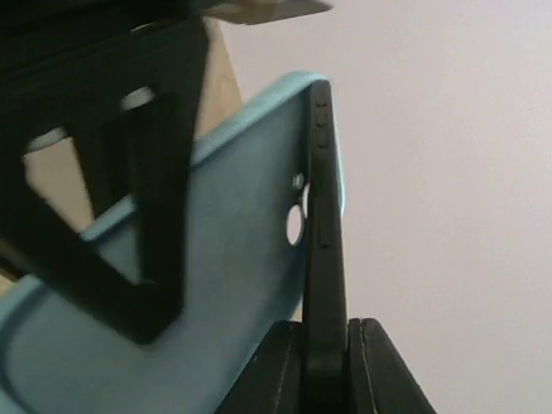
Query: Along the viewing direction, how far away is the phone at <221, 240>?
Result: Maybe 14.9 centimetres.
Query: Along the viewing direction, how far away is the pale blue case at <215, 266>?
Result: Maybe 14.7 centimetres.
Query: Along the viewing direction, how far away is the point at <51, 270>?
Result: Maybe 10.0 centimetres.
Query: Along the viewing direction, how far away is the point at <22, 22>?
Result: Maybe 7.5 centimetres.
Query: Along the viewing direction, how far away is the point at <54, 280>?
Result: Maybe 10.2 centimetres.
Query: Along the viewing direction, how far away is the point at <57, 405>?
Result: Maybe 11.4 centimetres.
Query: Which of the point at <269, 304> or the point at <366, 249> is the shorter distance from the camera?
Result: The point at <269, 304> is closer to the camera.
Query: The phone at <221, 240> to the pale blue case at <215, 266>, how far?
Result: They're about 0.8 centimetres apart.
